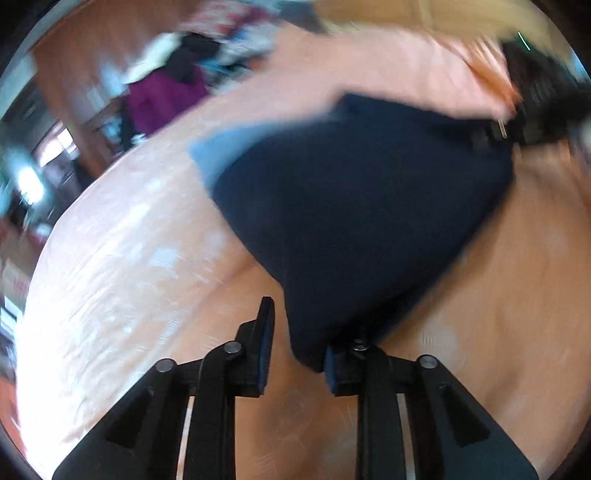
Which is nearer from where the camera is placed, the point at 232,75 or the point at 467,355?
the point at 467,355

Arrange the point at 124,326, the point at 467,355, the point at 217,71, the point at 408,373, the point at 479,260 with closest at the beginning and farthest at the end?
the point at 408,373 → the point at 467,355 → the point at 479,260 → the point at 124,326 → the point at 217,71

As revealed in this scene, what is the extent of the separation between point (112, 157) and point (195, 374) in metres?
2.088

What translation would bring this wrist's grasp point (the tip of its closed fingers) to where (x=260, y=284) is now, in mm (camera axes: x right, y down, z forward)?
(-24, -6, 34)

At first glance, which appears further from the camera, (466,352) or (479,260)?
(479,260)

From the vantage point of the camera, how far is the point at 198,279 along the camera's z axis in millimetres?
191

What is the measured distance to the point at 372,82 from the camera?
0.406 m

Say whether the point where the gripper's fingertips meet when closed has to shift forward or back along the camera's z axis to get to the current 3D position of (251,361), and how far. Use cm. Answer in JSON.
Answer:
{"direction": "back", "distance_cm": 5.7}

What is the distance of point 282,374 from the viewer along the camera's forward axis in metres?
0.121

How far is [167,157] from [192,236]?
362mm

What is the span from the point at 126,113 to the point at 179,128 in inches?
36.25

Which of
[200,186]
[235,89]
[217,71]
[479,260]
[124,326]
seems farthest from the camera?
[217,71]

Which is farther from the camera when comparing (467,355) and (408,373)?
(467,355)

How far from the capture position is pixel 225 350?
2.96 inches

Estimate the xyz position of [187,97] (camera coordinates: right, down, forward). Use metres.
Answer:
(-0.653, -0.909, 1.073)

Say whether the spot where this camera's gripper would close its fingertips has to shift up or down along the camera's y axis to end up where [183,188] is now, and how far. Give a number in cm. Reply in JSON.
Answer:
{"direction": "up", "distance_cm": 12.1}

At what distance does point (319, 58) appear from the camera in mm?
650

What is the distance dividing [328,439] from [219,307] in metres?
0.122

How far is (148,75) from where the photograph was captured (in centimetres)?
84.0

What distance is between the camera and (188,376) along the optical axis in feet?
0.203

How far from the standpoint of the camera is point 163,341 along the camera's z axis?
0.161 meters

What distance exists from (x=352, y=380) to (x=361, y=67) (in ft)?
2.334

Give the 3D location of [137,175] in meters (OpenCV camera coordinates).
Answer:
(-0.407, -0.180, 0.472)

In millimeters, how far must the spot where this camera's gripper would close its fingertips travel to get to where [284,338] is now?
25

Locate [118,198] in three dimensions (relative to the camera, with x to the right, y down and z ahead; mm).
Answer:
(-434, -115, 430)

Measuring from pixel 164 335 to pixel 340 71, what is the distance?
711 mm

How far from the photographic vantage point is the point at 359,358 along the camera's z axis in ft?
0.244
